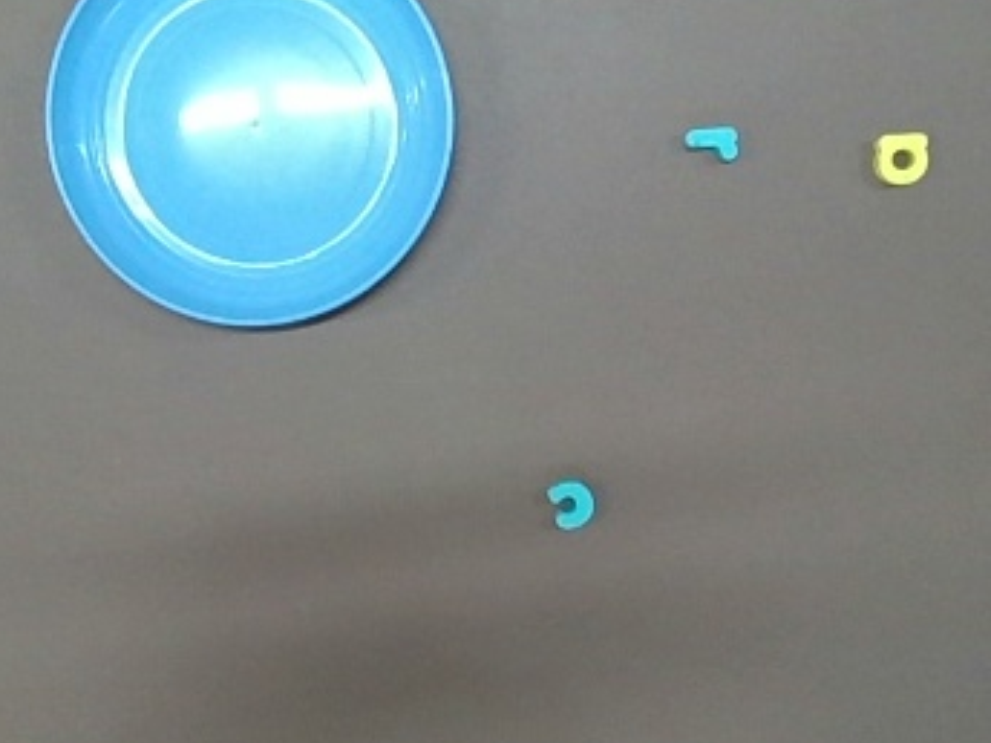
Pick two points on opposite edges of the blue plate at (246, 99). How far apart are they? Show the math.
True span ≈ 19.4 cm
Edge pixels: (50, 118), (450, 118)
Span in pixels = 450 − 50 = 400 px
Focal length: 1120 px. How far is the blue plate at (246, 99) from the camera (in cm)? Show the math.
Distance = focal length × true span ÷ span in pixels = 1120 × 19.4 ÷ 400 = 54.3 cm
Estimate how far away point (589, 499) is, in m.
0.582
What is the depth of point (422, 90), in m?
0.544
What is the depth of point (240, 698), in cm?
60.0
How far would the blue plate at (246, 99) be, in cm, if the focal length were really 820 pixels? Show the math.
Distance = focal length × true span ÷ span in pixels = 820 × 19.4 ÷ 400 = 39.8 cm
